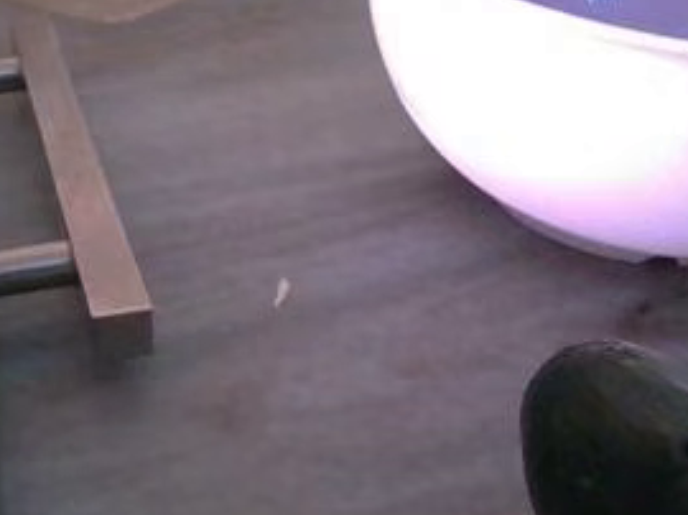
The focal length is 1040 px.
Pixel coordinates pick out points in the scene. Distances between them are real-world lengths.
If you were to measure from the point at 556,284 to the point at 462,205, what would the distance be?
0.032 meters

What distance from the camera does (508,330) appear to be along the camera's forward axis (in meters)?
0.198

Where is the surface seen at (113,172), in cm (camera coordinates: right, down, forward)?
(-5.2, -1.9, 23.2)

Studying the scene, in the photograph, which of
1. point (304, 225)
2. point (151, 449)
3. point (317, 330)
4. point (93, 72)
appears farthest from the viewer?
point (93, 72)

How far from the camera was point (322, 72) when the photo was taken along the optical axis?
286mm

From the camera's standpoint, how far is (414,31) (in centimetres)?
18.8

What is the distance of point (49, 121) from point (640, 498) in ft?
0.567

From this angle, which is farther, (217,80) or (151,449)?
(217,80)

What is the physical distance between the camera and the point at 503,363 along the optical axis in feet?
0.624

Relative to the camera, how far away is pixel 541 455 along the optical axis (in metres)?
0.101

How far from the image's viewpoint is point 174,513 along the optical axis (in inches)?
5.93

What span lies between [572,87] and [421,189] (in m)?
0.069

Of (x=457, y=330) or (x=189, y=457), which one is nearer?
(x=189, y=457)

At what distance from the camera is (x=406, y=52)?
19.2cm

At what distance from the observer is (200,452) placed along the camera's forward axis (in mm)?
161

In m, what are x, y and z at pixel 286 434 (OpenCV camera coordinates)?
(-0.009, 0.029, 0.168)

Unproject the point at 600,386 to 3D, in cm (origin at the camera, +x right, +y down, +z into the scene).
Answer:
(2.2, 1.1, 9.3)

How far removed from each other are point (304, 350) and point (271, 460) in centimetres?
2.8

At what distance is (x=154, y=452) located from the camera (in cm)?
16.0

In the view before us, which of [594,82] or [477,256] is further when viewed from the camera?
[477,256]

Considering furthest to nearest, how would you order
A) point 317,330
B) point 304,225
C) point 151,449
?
1. point 304,225
2. point 317,330
3. point 151,449

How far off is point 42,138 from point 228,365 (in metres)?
0.073
